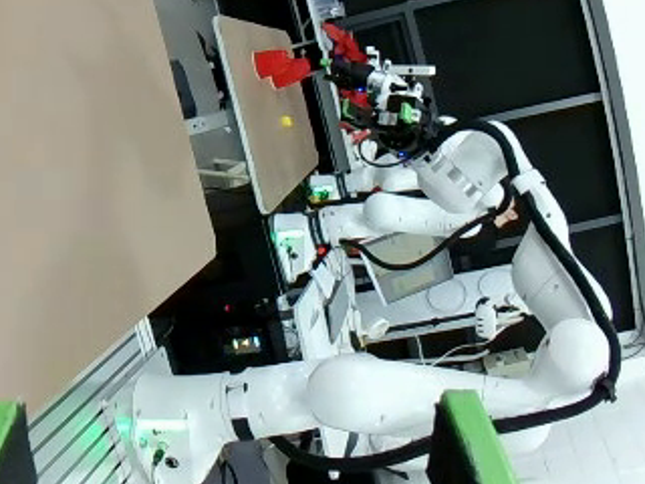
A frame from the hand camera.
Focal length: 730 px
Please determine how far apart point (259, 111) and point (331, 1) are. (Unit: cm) roughly 115 cm
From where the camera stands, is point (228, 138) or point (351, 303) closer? point (228, 138)
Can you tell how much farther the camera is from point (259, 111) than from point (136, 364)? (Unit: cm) roughly 130 cm
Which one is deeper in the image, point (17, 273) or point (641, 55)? point (641, 55)
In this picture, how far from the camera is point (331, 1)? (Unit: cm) roughly 332 cm
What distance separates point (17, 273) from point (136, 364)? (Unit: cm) roughly 53 cm
